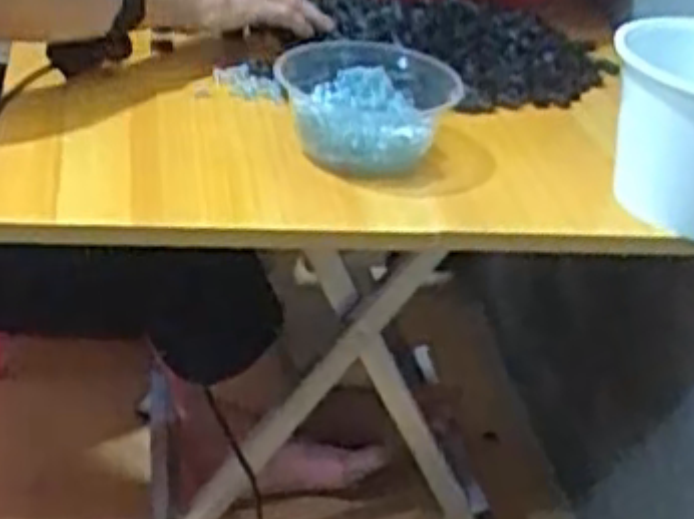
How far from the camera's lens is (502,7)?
107.5 centimetres

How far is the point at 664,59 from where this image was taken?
30.47 inches

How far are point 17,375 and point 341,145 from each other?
2.273 ft

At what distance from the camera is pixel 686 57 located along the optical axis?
0.769 metres

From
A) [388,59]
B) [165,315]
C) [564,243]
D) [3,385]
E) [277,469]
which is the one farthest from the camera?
[3,385]

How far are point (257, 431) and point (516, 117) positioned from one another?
0.369 metres

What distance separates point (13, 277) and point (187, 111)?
7.35 inches

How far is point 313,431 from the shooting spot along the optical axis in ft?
4.102

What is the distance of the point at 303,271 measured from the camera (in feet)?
4.616

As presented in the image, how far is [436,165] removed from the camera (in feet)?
2.809

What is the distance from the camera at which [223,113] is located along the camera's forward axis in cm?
91.6

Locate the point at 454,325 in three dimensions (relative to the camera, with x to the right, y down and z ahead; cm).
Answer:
(12.3, 7.6, 131.6)

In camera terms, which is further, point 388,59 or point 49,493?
point 49,493

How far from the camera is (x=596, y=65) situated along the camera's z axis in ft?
3.460

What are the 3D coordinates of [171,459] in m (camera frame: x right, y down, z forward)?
(-0.209, 0.239, 1.370)

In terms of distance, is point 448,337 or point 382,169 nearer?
point 382,169

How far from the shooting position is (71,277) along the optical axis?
890 mm

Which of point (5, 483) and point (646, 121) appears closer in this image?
point (646, 121)

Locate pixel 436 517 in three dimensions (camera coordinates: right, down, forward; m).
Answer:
(0.100, 0.289, 1.276)

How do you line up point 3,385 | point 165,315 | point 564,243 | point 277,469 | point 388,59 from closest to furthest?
point 564,243 < point 388,59 < point 165,315 < point 277,469 < point 3,385

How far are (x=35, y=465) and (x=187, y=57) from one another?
1.966 feet

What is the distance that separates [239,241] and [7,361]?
704 millimetres

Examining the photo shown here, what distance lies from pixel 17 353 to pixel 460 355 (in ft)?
1.705
